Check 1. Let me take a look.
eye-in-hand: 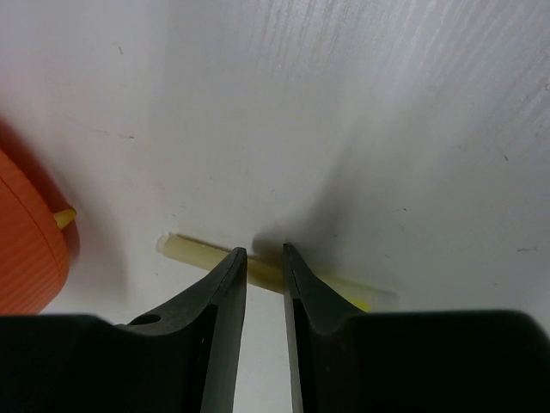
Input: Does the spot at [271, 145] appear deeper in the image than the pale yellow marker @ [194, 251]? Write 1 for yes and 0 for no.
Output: 0
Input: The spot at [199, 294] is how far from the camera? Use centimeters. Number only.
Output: 9.2
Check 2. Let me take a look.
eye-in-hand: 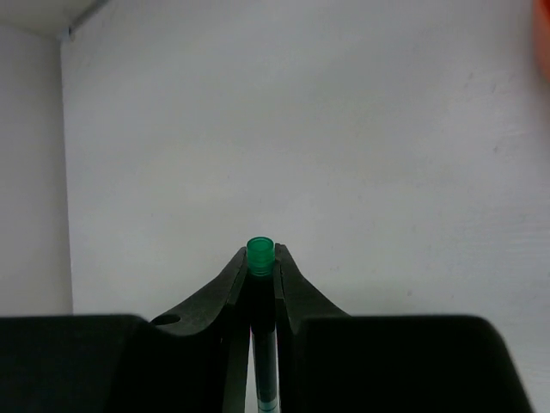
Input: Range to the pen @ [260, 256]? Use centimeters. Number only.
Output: 12.5
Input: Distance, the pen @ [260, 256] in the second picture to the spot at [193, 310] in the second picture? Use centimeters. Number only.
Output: 4.8
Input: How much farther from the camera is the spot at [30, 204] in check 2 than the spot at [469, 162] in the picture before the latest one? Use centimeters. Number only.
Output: 56.7
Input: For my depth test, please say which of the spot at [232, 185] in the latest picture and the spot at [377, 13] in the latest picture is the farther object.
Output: spot at [232, 185] in the latest picture
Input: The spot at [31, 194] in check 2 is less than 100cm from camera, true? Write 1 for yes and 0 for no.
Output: 1
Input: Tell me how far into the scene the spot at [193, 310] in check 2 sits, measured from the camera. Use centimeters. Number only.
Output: 8.0
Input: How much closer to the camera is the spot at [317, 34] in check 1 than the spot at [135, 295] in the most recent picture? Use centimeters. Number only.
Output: 43.6
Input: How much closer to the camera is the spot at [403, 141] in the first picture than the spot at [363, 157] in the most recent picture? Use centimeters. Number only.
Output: 20.1
